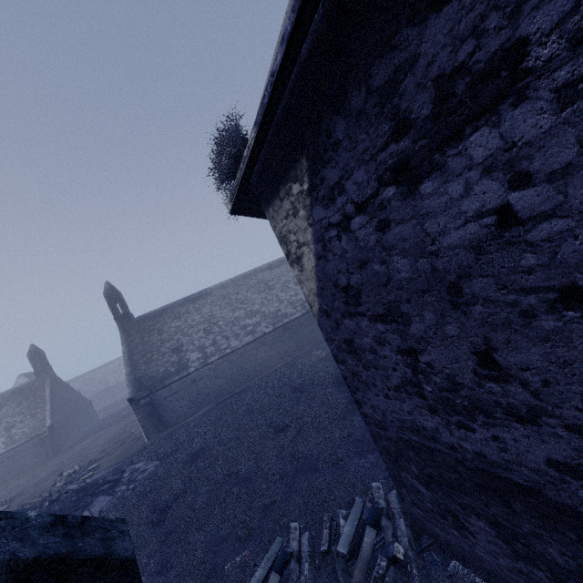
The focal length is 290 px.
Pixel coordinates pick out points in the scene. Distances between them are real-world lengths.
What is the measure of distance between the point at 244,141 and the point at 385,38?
3.36 meters

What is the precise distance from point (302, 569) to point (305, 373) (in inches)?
467

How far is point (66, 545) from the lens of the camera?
1.76 metres

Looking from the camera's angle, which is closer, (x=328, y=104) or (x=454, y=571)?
(x=328, y=104)

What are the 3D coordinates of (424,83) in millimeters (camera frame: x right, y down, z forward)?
(975, -1520, 2129)

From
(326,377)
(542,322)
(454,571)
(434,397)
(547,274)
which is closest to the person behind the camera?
(547,274)

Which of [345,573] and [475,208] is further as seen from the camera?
[345,573]

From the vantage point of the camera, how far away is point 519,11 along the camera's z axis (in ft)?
5.14

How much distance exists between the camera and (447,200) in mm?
2344

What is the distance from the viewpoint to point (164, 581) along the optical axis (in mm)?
6910

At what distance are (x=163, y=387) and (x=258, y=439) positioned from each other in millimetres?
12884

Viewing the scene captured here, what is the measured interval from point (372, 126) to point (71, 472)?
2740 centimetres

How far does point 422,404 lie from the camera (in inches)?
147

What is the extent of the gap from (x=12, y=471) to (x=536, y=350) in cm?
4510

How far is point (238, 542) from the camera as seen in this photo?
7219 millimetres

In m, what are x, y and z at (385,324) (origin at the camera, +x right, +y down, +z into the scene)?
(1.20, 0.42, 3.72)

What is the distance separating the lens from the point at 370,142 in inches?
109

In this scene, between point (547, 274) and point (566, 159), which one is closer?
point (566, 159)

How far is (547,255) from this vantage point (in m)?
1.91

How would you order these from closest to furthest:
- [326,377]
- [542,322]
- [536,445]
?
[542,322] → [536,445] → [326,377]

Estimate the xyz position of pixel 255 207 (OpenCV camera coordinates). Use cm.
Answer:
(-78, -183, 634)

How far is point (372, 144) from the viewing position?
275 cm

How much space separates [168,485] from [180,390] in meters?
10.9
